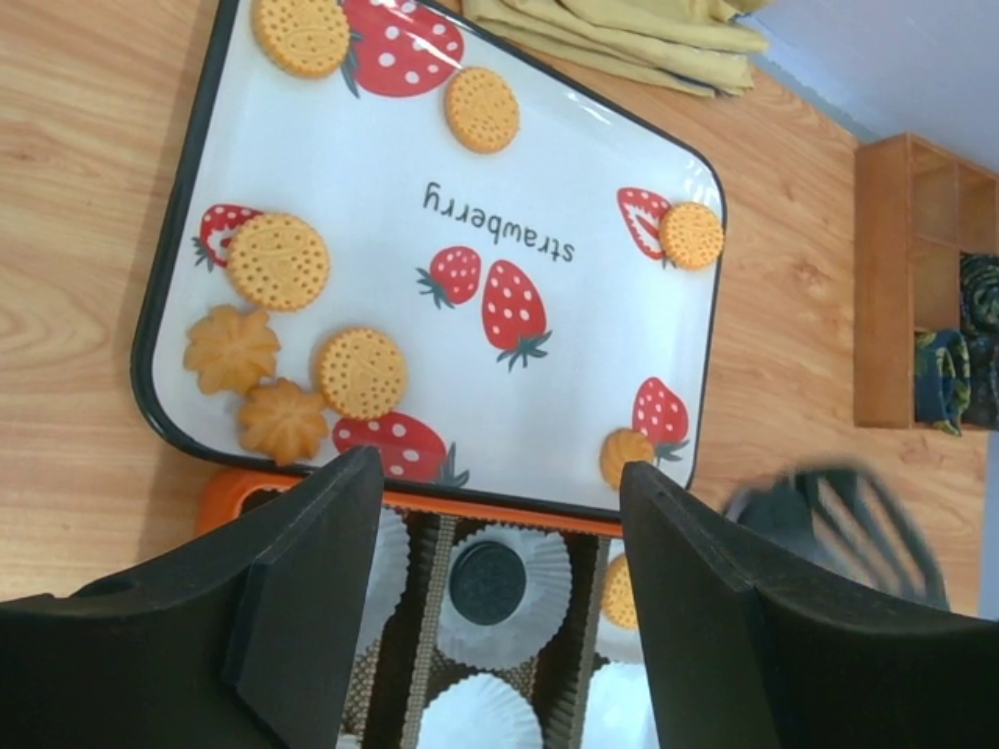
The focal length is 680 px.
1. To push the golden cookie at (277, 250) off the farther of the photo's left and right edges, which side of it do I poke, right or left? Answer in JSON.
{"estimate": "left"}
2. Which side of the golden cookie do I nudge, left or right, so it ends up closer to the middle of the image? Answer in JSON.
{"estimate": "left"}
